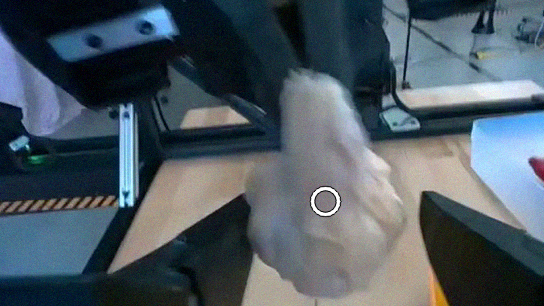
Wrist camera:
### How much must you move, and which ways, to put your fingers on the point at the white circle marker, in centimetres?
Left 0.5 centimeters, up 1.3 centimeters and back 1.7 centimeters

